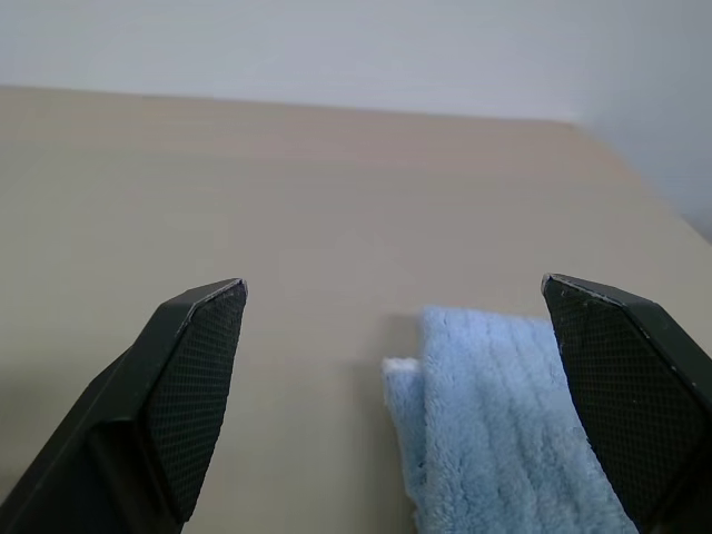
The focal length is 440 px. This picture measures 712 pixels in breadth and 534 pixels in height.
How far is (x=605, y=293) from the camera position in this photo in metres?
0.083

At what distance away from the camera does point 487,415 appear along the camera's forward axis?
168mm

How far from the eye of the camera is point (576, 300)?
8.8cm

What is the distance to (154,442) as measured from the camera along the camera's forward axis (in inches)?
2.37

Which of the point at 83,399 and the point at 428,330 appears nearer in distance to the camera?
the point at 83,399

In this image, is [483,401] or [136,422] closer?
[136,422]

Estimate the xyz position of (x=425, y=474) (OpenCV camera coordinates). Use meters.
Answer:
(0.027, 0.075, 0.157)

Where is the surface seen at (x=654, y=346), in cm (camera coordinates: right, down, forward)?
(4.7, 1.2, 6.7)

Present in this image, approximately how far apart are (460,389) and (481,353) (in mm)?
26

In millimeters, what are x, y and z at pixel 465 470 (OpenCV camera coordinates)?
(39, 69, 149)

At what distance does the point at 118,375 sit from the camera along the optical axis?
0.204 feet

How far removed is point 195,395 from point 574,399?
74 millimetres

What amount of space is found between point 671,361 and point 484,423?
110 mm

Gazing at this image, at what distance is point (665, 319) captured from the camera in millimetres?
73

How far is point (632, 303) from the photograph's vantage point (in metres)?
0.076

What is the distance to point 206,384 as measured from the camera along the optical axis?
0.255 ft

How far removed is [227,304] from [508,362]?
5.61 inches

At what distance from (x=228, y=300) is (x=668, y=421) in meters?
0.079

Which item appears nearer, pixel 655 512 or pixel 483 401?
pixel 655 512

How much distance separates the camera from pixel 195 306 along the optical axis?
0.250 ft

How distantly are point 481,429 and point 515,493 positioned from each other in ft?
0.082
